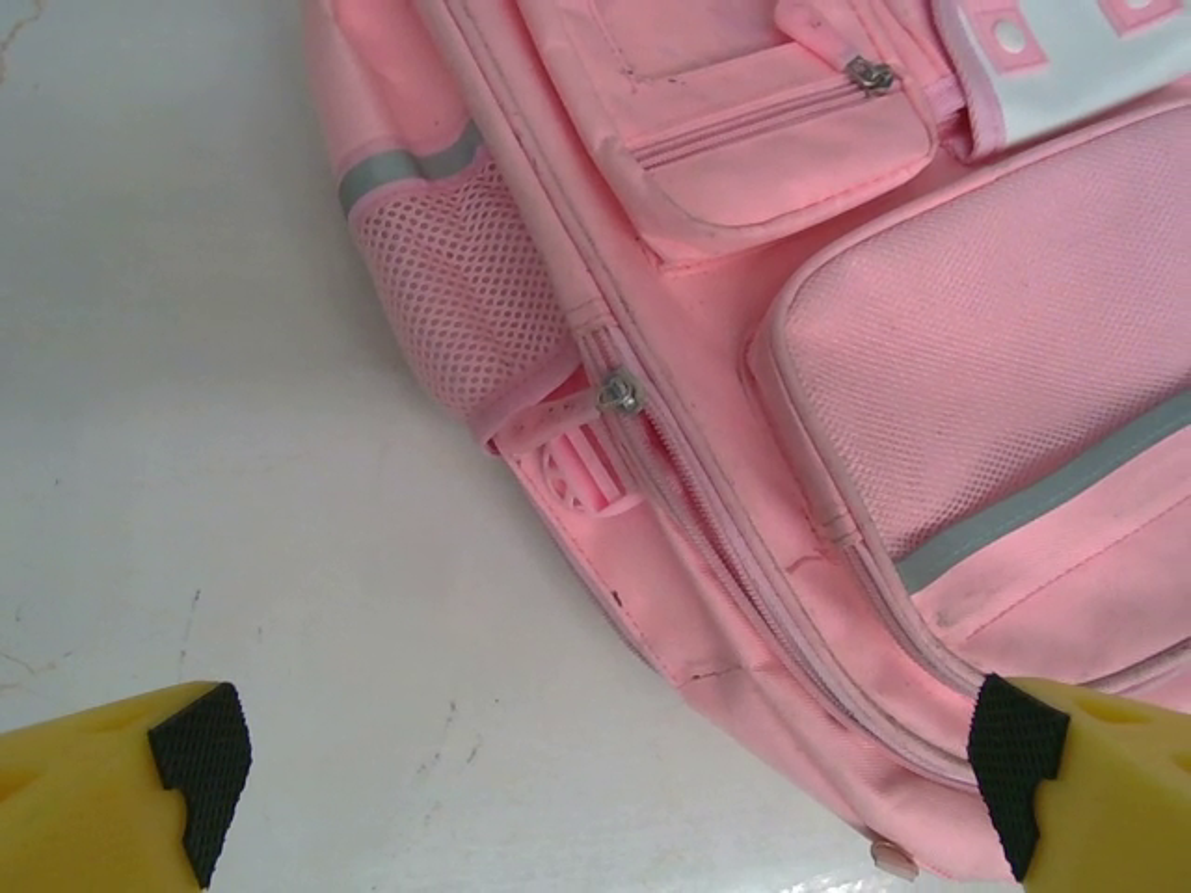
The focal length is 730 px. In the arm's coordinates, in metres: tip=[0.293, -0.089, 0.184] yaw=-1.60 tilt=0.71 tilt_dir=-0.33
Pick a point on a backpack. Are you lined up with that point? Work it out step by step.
Backpack: at (875, 373)
Where the gripper would land if lowered straight down: (491, 640)
Gap right in the picture ≈ 0.099 m
Gap up in the picture ≈ 0.077 m
Picture right, in the arm's axes = (cos(yaw), sin(yaw)) = (cos(-1.60), sin(-1.60)) = (-0.029, -1.000)
Picture up, in the arm's axes = (-sin(yaw), cos(yaw)) = (1.000, -0.029)
Move = gap right * picture right + gap up * picture up = 0.099 * (-0.029, -1.000) + 0.077 * (1.000, -0.029) = (0.074, -0.101) m
Goal = tip + move = (0.293, -0.089) + (0.074, -0.101) = (0.367, -0.190) m
Distance to move = sqrt(0.074^2 + (-0.101)^2) = 0.125 m
Lined up (within 0.02 m)? 0.125 >= 0.02, so no
